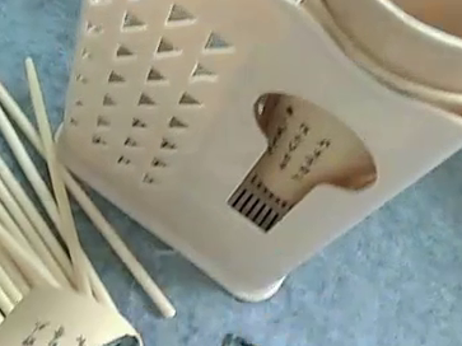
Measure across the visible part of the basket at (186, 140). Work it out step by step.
Physical size ~ 13.3 cm
Opposite edges: (82, 3), (401, 188)
Apparent size = sqrt((401 - 82)**2 + (188 - 3)**2) = 369 px
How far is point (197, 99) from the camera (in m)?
0.21
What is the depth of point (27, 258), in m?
0.27
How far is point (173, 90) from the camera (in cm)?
21.8
